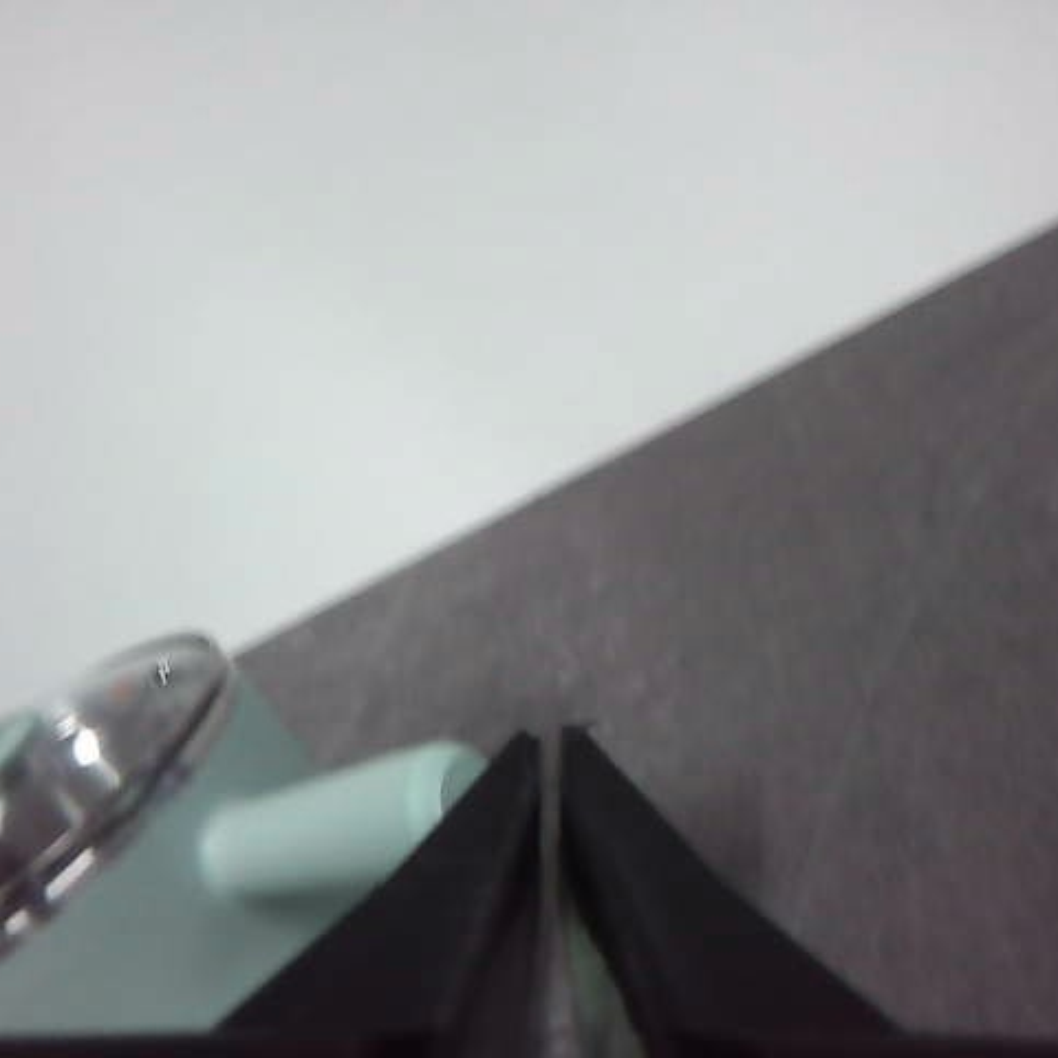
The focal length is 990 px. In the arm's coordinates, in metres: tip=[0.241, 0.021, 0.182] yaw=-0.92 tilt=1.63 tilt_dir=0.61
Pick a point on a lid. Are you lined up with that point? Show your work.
Lid: pixel (34, 814)
Spot straight below the gripper: below the picture
Error right in the picture ≈ -0.177 m
Error up in the picture ≈ 0.139 m
Picture right, in the arm's axes = (cos(yaw), sin(yaw)) = (cos(-0.92), sin(-0.92)) = (0.606, -0.796)
Picture up, in the arm's axes = (-sin(yaw), cos(yaw)) = (0.796, 0.606)
Move = error right · picture right + error up · picture up = -0.177 · (0.606, -0.796) + 0.139 · (0.796, 0.606) = (0.003, 0.225) m
New position = tip + move = (0.241, 0.021) + (0.003, 0.225) = (0.244, 0.246) m
Length of the move = √(0.003² + 0.225²) = 0.225 m
Lined up (within 0.02 m)? 0.225 ≥ 0.02, so no
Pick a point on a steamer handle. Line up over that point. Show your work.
Steamer handle: pixel (342, 814)
Spot straight below the gripper: below the picture
Error right in the picture ≈ -0.084 m
Error up in the picture ≈ 0.104 m
Picture right, in the arm's axes = (cos(yaw), sin(yaw)) = (cos(-0.92), sin(-0.92)) = (0.606, -0.796)
Picture up, in the arm's axes = (-sin(yaw), cos(yaw)) = (0.796, 0.606)
Move = error right · picture right + error up · picture up = -0.084 · (0.606, -0.796) + 0.104 · (0.796, 0.606) = (0.032, 0.130) m
New position = tip + move = (0.241, 0.021) + (0.032, 0.130) = (0.273, 0.151) m
Length of the move = √(0.032² + 0.130²) = 0.134 m
Lined up to begin with (within 0.02 m)? 0.134 ≥ 0.02, so no
